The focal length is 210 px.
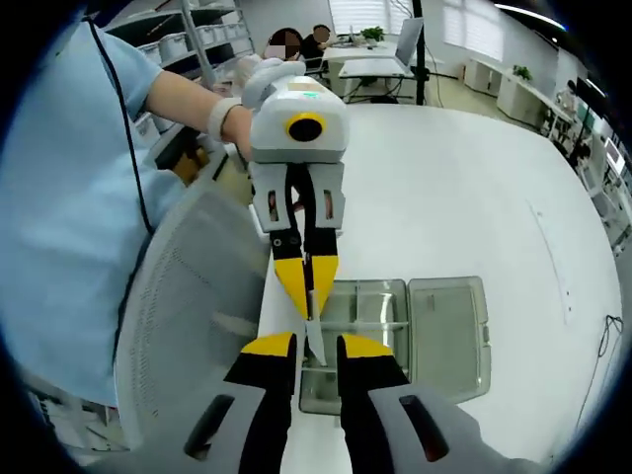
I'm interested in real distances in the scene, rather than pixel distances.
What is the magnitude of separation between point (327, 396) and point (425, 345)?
0.416 ft

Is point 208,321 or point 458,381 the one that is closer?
point 458,381

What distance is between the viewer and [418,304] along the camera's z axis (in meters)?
0.224

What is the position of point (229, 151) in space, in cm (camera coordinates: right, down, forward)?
(-46.7, -48.0, 97.6)

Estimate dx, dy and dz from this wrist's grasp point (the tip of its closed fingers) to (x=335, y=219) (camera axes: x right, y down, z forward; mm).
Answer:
(10, -79, 37)

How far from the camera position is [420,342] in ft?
0.656

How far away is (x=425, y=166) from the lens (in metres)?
0.383

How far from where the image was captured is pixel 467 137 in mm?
424

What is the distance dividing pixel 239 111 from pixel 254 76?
12.0 cm

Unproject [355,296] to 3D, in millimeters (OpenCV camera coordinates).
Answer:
(52, 75, 274)

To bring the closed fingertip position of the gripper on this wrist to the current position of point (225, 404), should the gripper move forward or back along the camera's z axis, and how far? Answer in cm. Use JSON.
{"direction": "back", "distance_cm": 7.6}

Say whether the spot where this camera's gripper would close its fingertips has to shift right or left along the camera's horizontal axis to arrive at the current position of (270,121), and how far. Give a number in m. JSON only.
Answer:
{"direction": "left", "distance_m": 0.034}

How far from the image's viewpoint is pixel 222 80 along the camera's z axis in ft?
3.034

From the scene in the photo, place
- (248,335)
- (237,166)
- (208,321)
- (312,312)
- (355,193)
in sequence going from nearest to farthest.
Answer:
1. (312,312)
2. (208,321)
3. (248,335)
4. (355,193)
5. (237,166)

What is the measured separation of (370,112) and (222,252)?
1.901ft

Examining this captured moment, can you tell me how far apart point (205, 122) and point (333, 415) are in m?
0.394

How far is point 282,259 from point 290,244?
12mm

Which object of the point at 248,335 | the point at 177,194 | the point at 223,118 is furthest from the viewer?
the point at 248,335

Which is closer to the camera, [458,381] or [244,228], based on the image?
[458,381]

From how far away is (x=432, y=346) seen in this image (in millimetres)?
196

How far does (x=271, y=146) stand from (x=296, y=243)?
0.242ft

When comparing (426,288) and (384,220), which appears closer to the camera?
(426,288)

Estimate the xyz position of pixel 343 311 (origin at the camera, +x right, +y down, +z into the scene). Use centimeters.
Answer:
(3.5, 9.4, 26.6)

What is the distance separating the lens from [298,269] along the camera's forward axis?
14.7 cm

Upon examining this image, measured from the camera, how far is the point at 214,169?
5.557 feet

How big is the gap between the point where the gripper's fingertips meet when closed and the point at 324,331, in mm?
141

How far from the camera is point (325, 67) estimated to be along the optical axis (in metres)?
2.545
